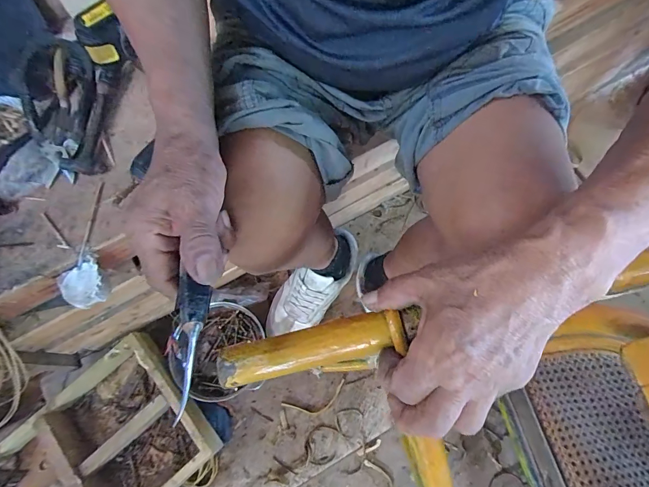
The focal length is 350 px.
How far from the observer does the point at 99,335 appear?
588mm

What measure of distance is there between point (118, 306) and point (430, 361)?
523mm

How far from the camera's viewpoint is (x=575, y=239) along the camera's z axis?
191 millimetres

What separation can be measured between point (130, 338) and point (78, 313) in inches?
5.04

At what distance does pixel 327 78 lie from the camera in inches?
13.58

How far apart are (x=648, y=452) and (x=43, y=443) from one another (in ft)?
3.385

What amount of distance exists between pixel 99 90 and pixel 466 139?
51.6 cm

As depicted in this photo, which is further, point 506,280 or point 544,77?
point 544,77

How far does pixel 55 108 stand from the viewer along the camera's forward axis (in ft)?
1.689

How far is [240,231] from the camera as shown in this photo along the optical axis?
0.287 m

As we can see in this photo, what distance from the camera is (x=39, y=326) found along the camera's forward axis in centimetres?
48.6

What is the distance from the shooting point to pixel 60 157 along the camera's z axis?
0.477 metres

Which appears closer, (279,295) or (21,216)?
(21,216)

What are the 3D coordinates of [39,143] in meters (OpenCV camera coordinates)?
(-0.389, -0.137, 0.485)

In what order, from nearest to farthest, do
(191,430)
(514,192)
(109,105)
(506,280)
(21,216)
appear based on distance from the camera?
1. (506,280)
2. (514,192)
3. (21,216)
4. (109,105)
5. (191,430)

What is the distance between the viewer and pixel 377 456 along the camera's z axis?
2.022 ft

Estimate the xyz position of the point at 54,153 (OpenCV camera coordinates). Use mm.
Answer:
(-370, -123, 487)

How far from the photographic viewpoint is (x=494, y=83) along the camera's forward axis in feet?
1.004

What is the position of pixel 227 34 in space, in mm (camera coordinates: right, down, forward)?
(-99, -215, 366)

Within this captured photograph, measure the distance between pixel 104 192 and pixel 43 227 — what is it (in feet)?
0.285

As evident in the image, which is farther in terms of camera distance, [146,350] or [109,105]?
[146,350]

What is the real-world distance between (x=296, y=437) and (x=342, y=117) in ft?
1.821

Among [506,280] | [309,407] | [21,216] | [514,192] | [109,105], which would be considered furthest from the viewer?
[309,407]
